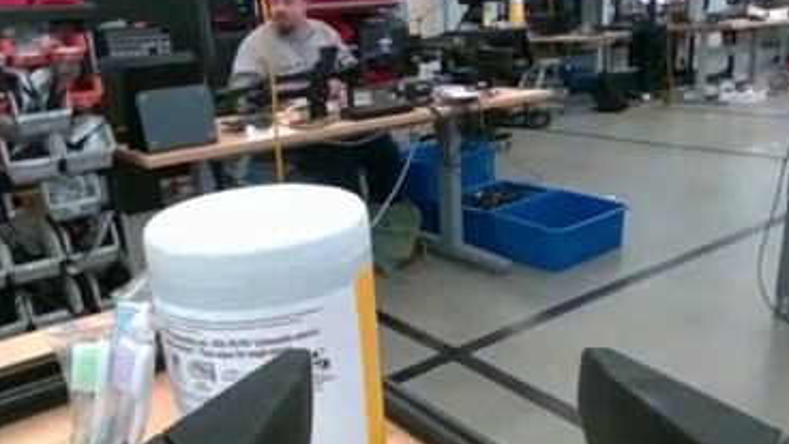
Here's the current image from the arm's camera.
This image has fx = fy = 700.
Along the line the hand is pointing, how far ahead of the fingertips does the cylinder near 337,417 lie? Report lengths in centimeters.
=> 18 cm
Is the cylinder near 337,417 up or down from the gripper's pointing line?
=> Down
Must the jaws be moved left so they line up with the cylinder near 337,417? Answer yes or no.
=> Yes
